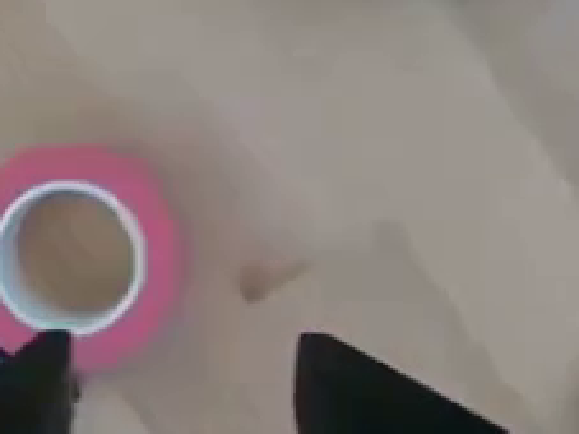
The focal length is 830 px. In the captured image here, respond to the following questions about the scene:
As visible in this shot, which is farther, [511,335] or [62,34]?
[511,335]

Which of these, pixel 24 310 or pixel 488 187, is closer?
pixel 24 310

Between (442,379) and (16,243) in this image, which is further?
(442,379)

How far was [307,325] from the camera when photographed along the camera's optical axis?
25.1 centimetres

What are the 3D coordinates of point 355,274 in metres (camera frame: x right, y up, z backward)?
(0.018, -0.017, -0.252)

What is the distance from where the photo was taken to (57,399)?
0.08 metres

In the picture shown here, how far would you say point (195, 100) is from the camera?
0.798 feet

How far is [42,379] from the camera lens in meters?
0.09

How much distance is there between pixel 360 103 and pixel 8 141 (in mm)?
104

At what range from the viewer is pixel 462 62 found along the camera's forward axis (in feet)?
0.82

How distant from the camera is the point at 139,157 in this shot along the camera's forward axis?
0.795 ft

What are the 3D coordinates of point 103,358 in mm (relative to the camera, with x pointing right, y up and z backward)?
(-51, -39, -221)

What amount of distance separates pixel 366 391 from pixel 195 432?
0.17 meters

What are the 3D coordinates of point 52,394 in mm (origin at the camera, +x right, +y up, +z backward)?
(-24, -18, -82)

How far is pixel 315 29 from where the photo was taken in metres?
0.25

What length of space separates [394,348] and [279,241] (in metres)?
0.05

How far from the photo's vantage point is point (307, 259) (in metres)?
0.25

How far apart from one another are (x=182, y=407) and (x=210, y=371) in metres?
0.01

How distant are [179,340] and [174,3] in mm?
99

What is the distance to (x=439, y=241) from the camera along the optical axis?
0.833 ft
